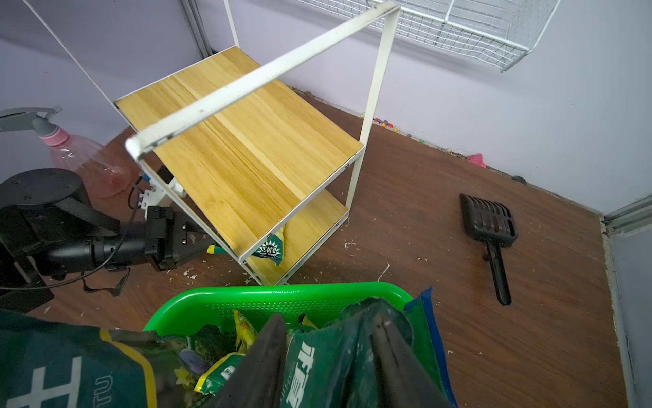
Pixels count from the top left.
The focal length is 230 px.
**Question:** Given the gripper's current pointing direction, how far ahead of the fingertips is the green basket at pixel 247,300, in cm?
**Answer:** The approach depth from the fingertips to the green basket at pixel 247,300 is about 16.4 cm.

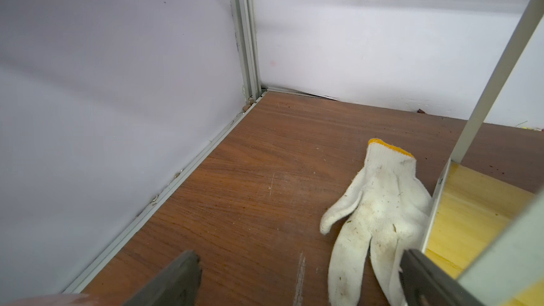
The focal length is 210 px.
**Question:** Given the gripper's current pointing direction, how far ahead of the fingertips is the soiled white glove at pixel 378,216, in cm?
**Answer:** The approach depth from the fingertips to the soiled white glove at pixel 378,216 is about 10.0 cm.

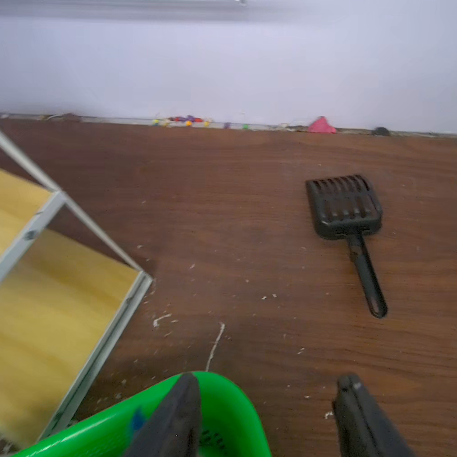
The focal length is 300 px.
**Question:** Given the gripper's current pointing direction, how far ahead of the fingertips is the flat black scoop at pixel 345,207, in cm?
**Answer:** The approach depth from the fingertips to the flat black scoop at pixel 345,207 is about 34.1 cm.

